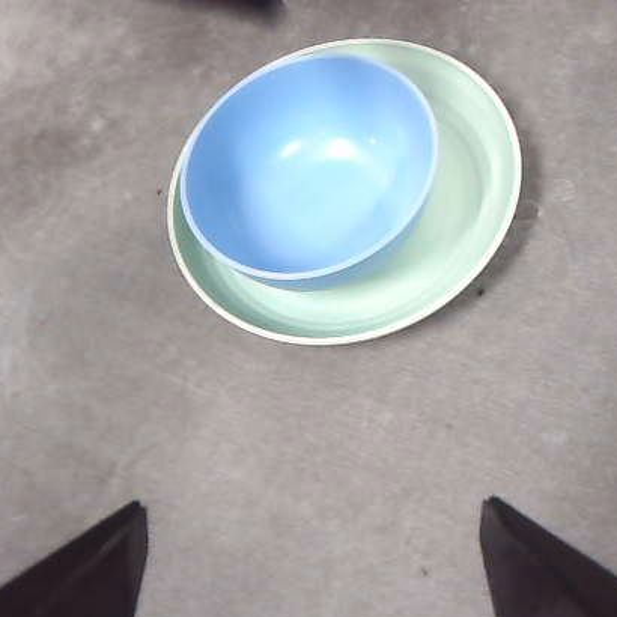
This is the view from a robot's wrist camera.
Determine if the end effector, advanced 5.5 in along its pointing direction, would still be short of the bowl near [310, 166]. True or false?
true

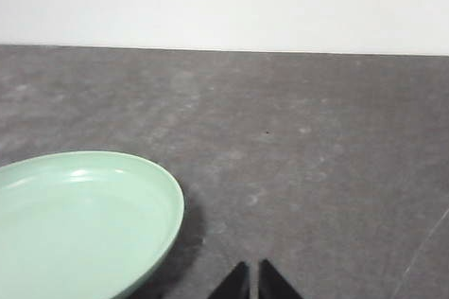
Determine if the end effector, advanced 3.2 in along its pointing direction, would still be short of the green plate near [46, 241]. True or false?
true

